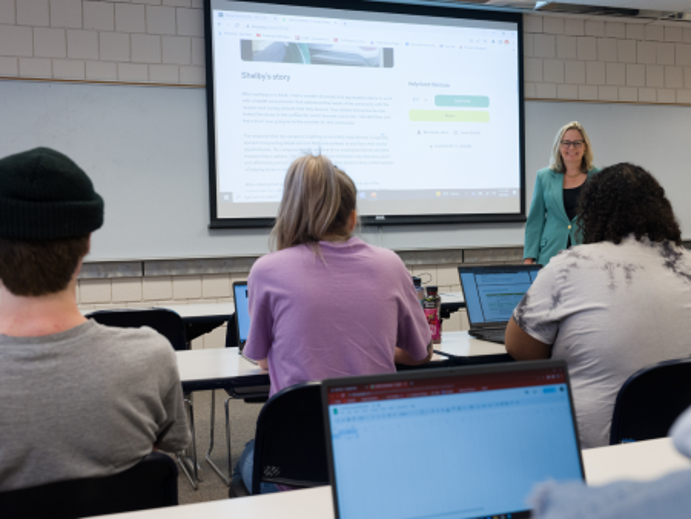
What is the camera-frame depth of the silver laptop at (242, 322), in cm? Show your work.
Opposite edges: (236, 281), (241, 353)
Real size across the view ≈ 28.1 cm
Apparent size = √((241 - 236)² + (353 - 281)²) = 72 px
Focal length ≈ 620 px
Depth = focal length · real size / apparent size = 620 · 28.1 / 72 = 242.0 cm
